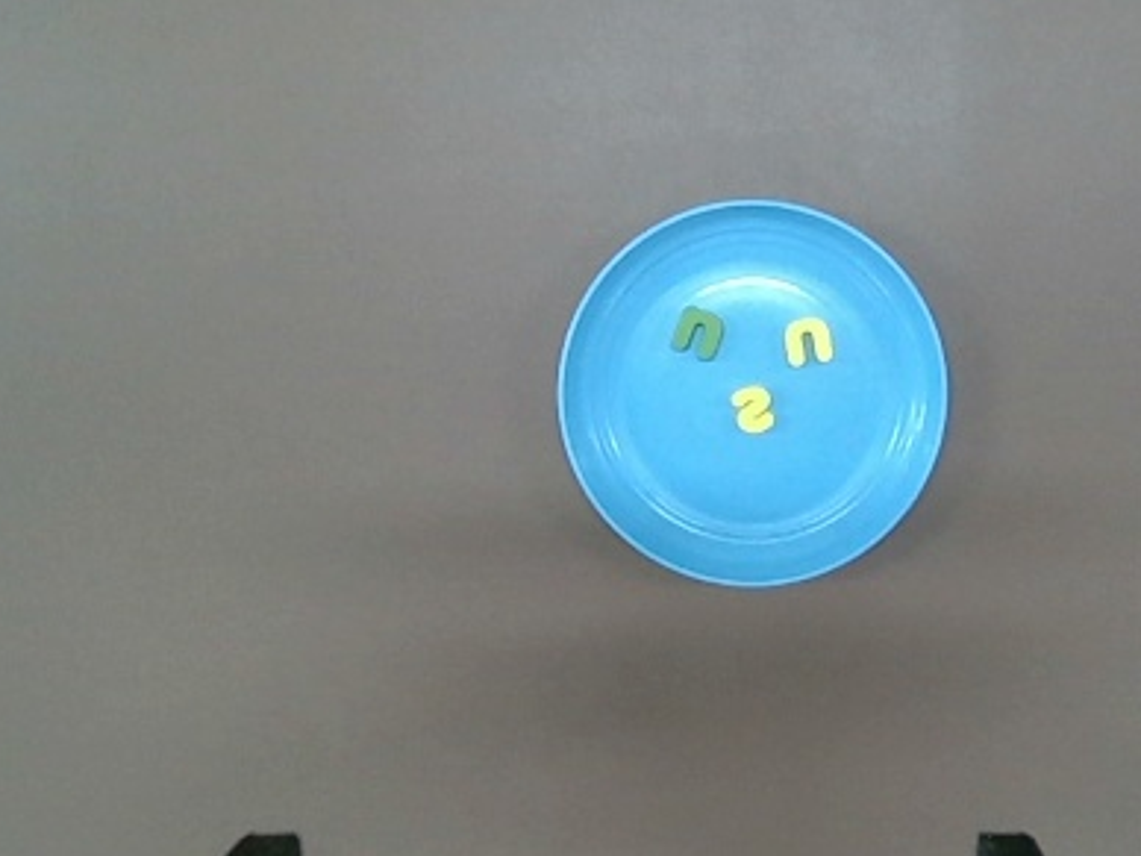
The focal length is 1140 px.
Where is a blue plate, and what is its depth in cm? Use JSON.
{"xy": [648, 507], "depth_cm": 59.9}
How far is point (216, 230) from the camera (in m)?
0.600
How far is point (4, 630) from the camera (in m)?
0.638
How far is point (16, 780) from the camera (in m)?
0.651
